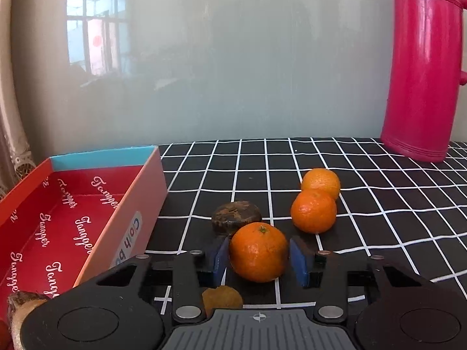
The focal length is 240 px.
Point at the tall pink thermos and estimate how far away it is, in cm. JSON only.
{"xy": [426, 66], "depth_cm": 27.5}
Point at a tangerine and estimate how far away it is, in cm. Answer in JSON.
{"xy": [259, 253], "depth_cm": 14.0}
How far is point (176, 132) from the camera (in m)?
0.431
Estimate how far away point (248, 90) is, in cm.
39.9
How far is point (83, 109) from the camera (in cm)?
38.9
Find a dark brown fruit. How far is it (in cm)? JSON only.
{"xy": [237, 217], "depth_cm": 18.8}
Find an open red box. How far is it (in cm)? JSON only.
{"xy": [65, 218], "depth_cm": 21.3}
